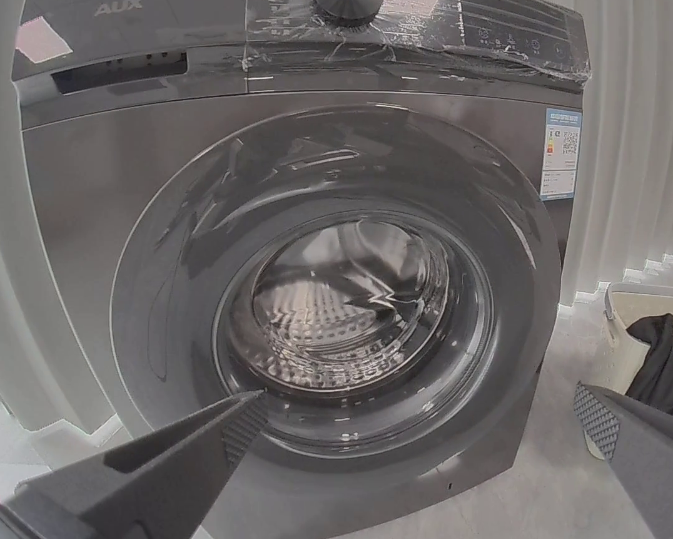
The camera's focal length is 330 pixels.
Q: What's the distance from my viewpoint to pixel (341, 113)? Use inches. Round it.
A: 9 inches
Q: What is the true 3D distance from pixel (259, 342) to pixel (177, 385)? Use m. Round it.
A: 0.14 meters
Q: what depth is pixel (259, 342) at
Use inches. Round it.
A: 17 inches
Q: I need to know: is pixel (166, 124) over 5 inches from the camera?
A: yes
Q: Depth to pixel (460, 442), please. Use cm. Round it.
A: 41 centimeters
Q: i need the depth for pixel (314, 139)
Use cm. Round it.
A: 24 centimeters
